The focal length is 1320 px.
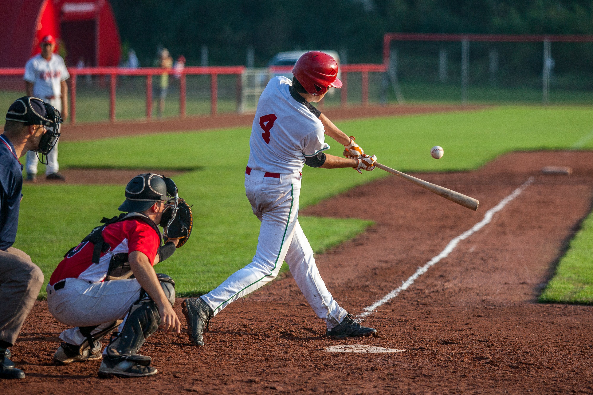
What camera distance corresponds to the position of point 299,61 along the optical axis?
862 centimetres

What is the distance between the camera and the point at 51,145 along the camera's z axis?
799 cm

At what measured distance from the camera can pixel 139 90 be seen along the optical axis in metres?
47.0

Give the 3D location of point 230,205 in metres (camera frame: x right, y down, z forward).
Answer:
(-1.01, 0.12, 20.17)

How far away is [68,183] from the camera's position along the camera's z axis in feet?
77.1

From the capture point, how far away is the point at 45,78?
22750 millimetres

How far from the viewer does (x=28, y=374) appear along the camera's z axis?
7777 mm

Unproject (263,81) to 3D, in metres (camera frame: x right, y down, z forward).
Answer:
(-1.43, -4.98, 56.50)

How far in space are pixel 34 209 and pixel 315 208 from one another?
13.8ft

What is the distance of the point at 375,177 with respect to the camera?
1030 inches

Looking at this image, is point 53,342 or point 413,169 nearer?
point 53,342

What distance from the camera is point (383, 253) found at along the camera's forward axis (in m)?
14.8

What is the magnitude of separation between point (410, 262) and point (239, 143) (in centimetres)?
2204

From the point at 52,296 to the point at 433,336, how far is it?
3.04m

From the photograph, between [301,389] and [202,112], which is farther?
[202,112]

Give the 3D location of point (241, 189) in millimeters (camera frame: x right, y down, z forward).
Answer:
(-946, -129, 22594)

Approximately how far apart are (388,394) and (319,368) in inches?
36.3

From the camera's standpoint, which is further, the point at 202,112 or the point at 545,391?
the point at 202,112

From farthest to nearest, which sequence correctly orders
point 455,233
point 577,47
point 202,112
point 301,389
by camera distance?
point 577,47 > point 202,112 > point 455,233 > point 301,389

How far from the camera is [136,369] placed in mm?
7629

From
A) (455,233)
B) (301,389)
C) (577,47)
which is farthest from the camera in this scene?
(577,47)

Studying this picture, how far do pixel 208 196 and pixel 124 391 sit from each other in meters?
14.2

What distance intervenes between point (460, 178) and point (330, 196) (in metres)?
3.71
